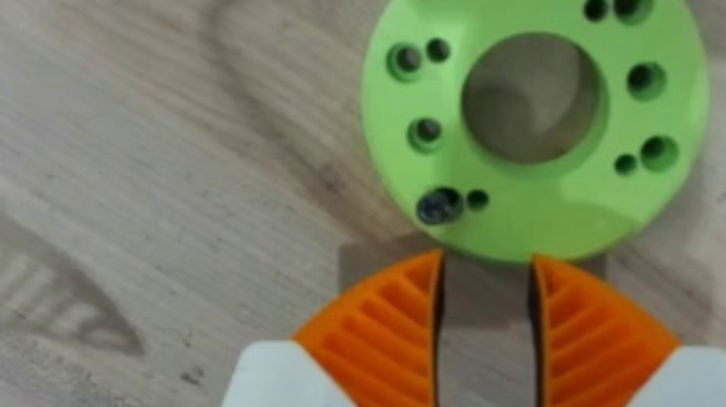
### Can the camera see the dark screw right now?
Yep.

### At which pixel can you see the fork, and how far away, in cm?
No fork visible.

### Point to a lime-green disc.
(532, 89)

### Could you work out the distance between the spot at (549, 26) and the spot at (648, 12) (cm)?
2.4 cm.

### How far is the spot at (215, 343) located from the spot at (158, 52) (cm)?
9.1 cm.

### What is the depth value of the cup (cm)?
Cup not found.

